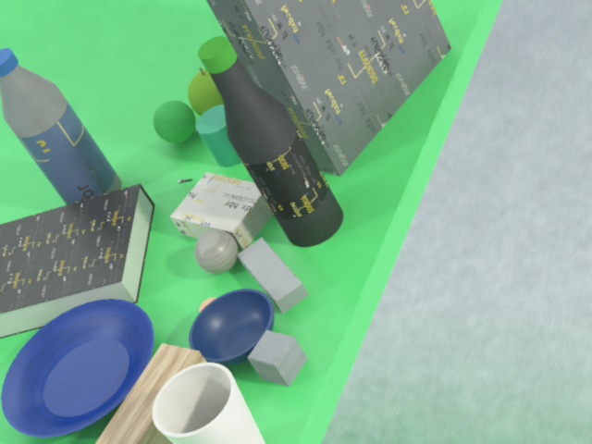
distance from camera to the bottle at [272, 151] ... 1.3 m
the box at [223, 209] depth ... 1.4 m
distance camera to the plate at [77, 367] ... 1.4 m
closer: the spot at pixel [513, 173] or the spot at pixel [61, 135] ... The spot at pixel [61, 135]
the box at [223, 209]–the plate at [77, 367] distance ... 0.2 m
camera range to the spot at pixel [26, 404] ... 1.4 m
